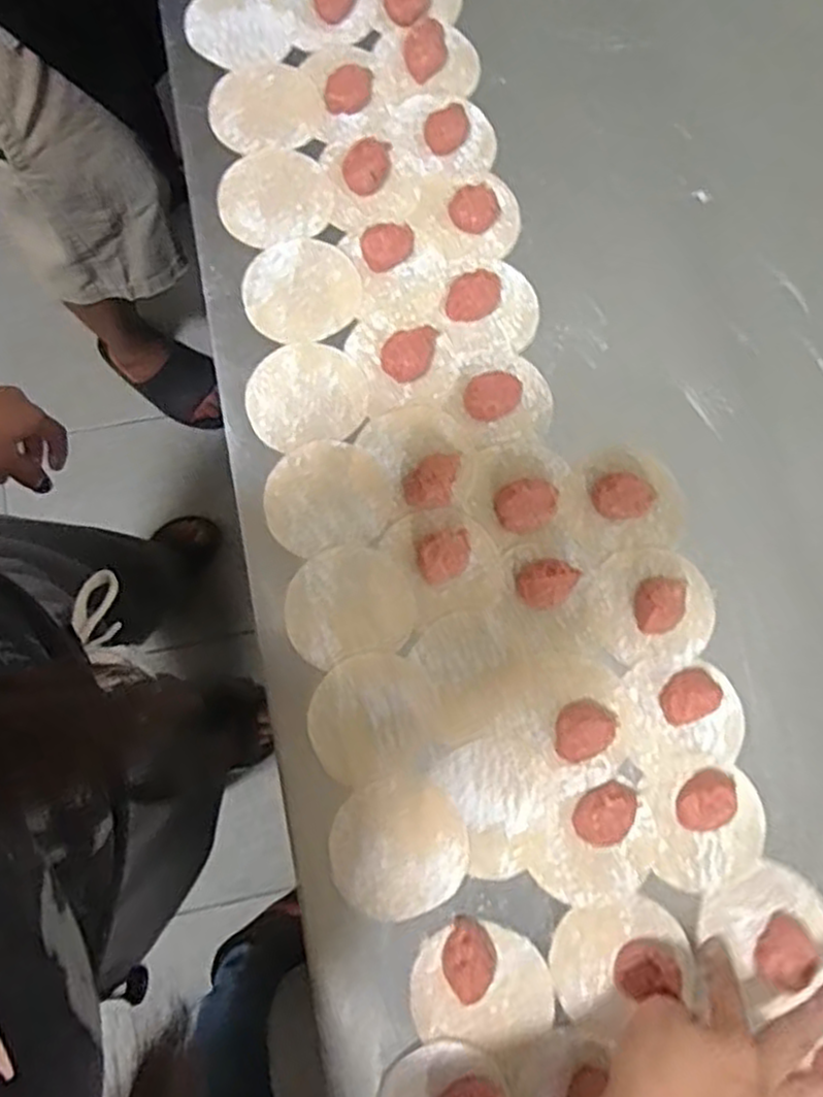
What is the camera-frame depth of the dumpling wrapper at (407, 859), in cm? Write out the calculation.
Opposite edges: (397, 776), (397, 923)
Actual size across the line of sight ≈ 9.2 cm
Size in the image = 923 − 776 = 147 px
Focal length ≈ 770 px
Distance = focal length × actual size / size in the image = 770 × 9.2 / 147 = 48.2 cm
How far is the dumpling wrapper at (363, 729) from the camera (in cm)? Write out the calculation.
Opposite edges: (355, 657), (355, 788)
Actual size across the line of sight ≈ 8.5 cm
Size in the image = 788 − 657 = 131 px
Distance = focal length × actual size / size in the image = 770 × 8.5 / 131 = 50.0 cm
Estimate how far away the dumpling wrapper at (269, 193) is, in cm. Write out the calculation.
Opposite edges: (217, 201), (335, 202)
Actual size across the line of sight ≈ 8.9 cm
Size in the image = √((335 − 217)² + (202 − 201)²) = 118 px
Distance = focal length × actual size / size in the image = 770 × 8.9 / 118 = 58.1 cm
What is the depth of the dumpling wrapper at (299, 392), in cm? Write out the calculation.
Opposite edges: (245, 399), (370, 399)
Actual size across the line of sight ≈ 8.9 cm
Size in the image = 370 − 245 = 125 px
Distance = focal length × actual size / size in the image = 770 × 8.9 / 125 = 54.8 cm
